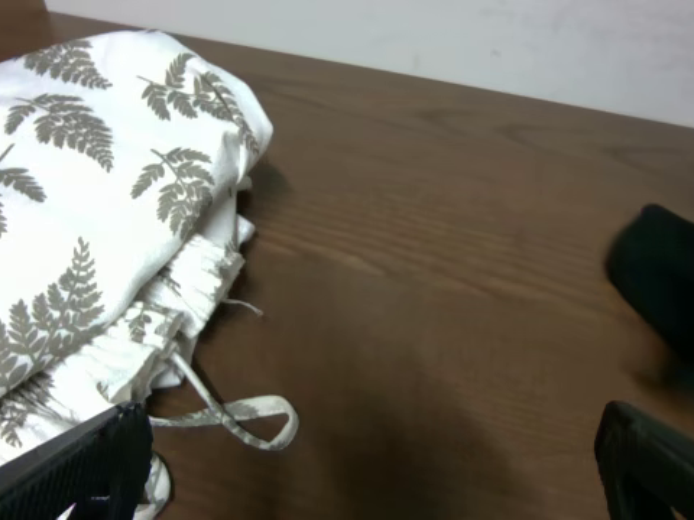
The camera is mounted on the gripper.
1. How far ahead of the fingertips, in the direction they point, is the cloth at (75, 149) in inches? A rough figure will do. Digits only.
7
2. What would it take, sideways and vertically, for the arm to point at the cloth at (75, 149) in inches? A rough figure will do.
6 left / 1 up
